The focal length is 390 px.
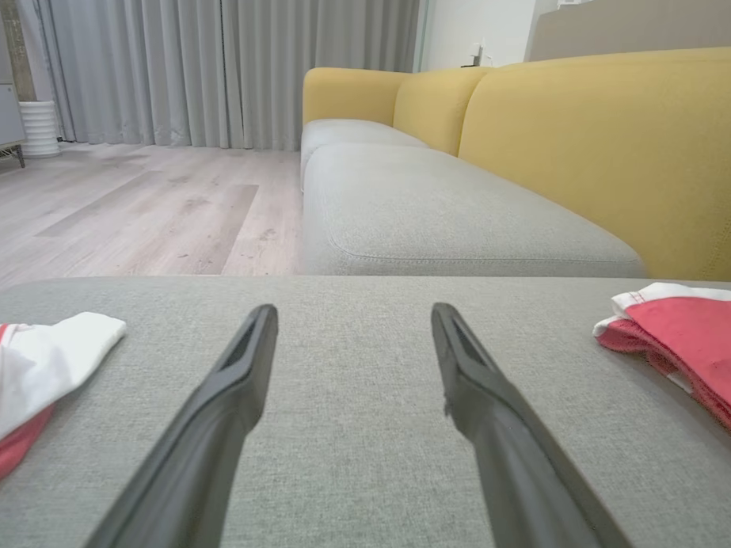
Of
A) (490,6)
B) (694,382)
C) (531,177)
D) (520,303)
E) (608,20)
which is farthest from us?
(490,6)

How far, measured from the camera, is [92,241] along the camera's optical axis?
1359mm

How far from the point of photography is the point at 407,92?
94.13 inches

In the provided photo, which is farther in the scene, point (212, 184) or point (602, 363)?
point (212, 184)

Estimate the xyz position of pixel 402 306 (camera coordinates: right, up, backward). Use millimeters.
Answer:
(33, -29, -344)

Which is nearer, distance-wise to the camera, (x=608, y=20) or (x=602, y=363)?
(x=602, y=363)

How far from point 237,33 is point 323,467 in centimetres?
372.9

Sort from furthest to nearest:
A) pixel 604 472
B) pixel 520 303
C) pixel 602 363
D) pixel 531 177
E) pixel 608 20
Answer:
pixel 608 20
pixel 531 177
pixel 520 303
pixel 602 363
pixel 604 472

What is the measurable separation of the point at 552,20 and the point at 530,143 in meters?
0.819

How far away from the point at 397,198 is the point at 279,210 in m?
1.227

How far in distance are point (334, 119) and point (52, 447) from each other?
256.7cm

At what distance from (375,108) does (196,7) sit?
173.0cm

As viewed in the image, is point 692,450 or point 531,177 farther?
point 531,177

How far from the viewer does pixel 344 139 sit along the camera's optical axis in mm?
1650

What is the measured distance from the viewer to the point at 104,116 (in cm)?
318.2

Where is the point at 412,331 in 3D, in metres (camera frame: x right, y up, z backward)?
(0.036, -0.045, -0.300)

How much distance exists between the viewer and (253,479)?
17.7 cm

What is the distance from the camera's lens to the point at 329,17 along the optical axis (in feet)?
10.477

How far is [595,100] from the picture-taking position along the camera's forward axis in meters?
0.870

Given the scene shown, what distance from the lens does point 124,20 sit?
2.953m

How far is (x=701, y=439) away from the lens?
0.713 feet

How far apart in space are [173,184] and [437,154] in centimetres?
155.3

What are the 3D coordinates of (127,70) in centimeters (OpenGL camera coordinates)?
(-194.1, 166.5, -309.3)
